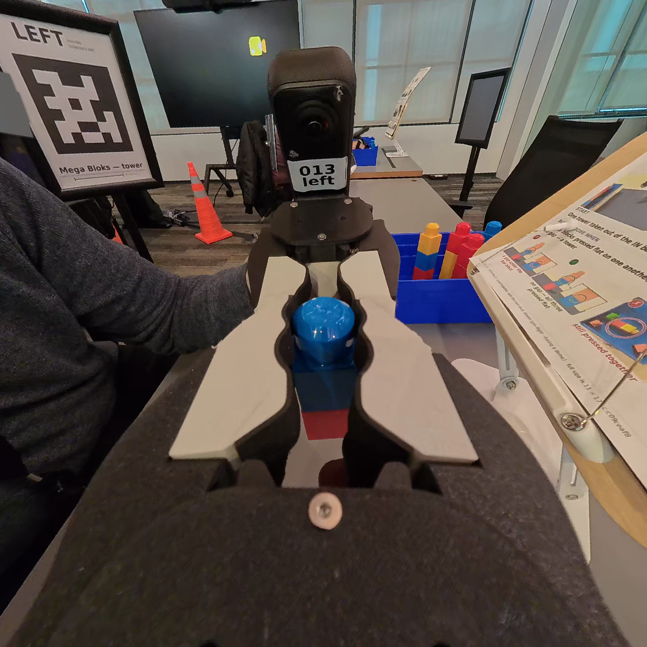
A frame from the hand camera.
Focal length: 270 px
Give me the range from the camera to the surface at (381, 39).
Approximately 3.75 m.
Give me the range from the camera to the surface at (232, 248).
Approximately 2.69 m.
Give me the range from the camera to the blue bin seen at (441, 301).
Approximately 0.47 m.
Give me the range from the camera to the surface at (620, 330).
Approximately 0.19 m.
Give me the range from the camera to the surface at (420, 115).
Approximately 4.25 m.
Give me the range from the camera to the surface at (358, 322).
Approximately 0.12 m.
